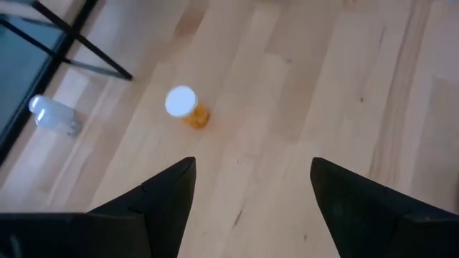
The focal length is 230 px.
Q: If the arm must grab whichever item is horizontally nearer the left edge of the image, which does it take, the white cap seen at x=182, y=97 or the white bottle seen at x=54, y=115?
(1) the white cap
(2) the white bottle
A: 2
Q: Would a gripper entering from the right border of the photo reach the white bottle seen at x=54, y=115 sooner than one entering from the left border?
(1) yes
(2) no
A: 2
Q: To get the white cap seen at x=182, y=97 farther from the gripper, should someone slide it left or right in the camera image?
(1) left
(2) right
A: 1
